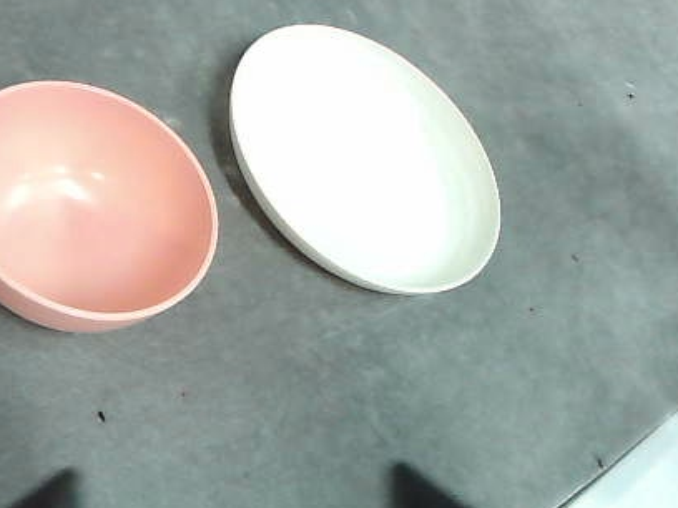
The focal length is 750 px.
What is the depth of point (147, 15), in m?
0.476
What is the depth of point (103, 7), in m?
0.462
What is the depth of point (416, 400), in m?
0.434
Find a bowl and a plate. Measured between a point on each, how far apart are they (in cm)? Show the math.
Bowl: pixel (80, 205), depth ≈ 37.9 cm
Plate: pixel (364, 153), depth ≈ 50.6 cm
Gap across the image ≈ 17.2 cm
Depth gap = 50.6 - 37.9 = 12.7 cm
Distance = sqrt(gap across the image^2 + depth gap^2) = sqrt(17.2^2 + 12.7^2) = 21.4 cm
